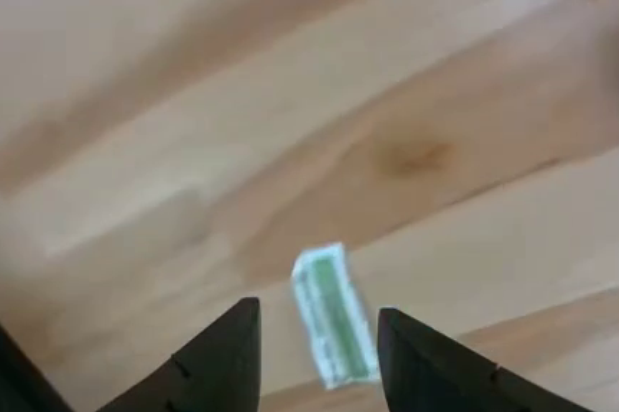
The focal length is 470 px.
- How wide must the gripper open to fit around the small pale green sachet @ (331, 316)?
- 23 mm
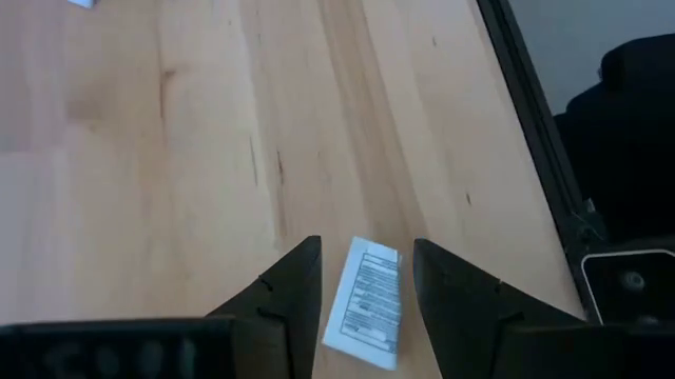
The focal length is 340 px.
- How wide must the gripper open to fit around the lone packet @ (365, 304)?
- 30 mm
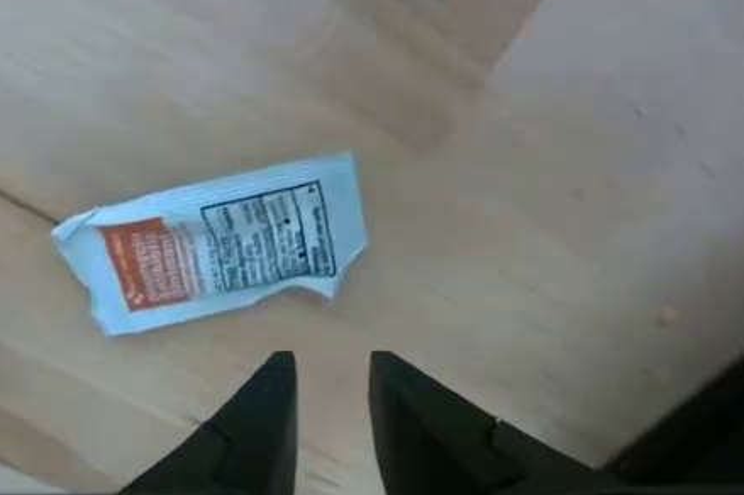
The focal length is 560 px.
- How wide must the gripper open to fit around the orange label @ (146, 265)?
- 14 mm
